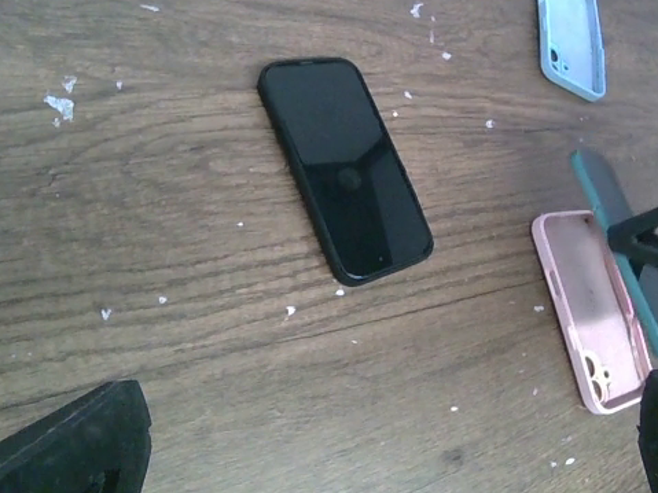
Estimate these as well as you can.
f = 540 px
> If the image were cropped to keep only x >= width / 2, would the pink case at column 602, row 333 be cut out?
no
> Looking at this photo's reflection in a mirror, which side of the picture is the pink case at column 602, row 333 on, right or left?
left
